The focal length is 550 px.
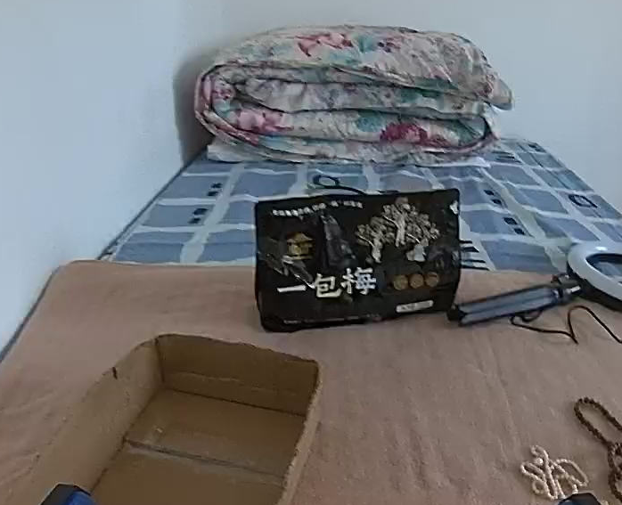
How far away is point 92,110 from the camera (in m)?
0.811

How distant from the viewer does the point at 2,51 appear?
1.795 feet

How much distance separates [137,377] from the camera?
469 mm

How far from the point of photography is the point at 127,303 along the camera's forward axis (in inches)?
26.11

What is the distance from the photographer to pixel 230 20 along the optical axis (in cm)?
164.9

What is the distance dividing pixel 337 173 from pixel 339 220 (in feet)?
2.140

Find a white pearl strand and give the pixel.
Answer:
(550, 471)

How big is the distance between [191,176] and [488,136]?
0.717 m

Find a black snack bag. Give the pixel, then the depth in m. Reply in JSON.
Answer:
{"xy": [358, 260], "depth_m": 0.612}

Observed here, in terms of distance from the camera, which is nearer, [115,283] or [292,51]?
[115,283]

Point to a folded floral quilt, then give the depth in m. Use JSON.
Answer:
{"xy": [352, 95], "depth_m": 1.262}

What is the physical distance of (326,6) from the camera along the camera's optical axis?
162.0cm

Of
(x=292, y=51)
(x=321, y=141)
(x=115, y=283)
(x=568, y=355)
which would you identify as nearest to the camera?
(x=568, y=355)

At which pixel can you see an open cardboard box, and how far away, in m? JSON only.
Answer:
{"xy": [192, 489], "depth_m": 0.392}

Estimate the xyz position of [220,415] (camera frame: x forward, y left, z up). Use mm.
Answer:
(472, 82, -144)

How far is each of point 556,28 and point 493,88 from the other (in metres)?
0.631

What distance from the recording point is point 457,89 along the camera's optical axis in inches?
47.35

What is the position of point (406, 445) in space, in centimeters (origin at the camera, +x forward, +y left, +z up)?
(44.8, -8.3, -16.5)

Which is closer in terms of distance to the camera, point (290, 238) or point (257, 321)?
point (290, 238)

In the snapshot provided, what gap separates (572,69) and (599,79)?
10.8 cm

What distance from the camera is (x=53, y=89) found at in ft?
2.241
